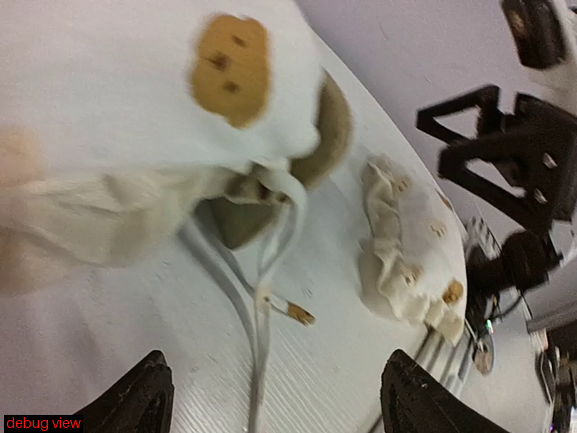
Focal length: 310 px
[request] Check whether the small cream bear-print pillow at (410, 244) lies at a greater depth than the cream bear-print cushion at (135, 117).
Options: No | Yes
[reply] Yes
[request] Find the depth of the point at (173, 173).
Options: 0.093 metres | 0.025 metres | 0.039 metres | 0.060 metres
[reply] 0.093 metres
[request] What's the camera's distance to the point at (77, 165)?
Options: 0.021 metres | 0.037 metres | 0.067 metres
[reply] 0.067 metres
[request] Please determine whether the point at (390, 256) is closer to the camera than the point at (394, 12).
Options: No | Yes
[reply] Yes
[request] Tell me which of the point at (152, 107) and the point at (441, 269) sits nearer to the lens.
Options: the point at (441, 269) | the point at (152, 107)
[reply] the point at (152, 107)
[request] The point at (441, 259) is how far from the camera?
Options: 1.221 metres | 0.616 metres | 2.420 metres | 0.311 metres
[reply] 0.311 metres
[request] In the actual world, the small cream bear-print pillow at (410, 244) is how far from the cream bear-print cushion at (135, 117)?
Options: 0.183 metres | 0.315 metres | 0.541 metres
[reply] 0.315 metres
